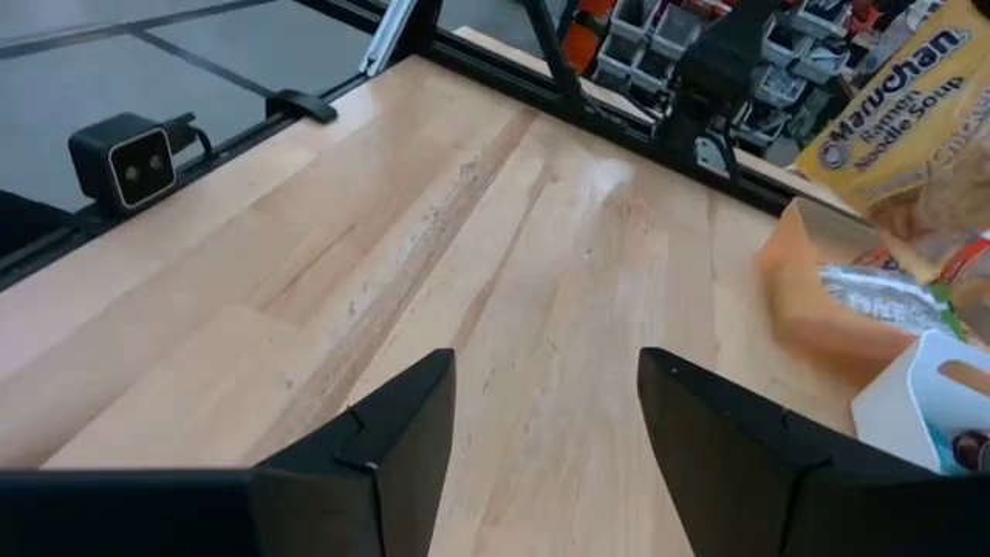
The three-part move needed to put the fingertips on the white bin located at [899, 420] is 27.3 cm right, 16.0 cm down and 19.7 cm forward.
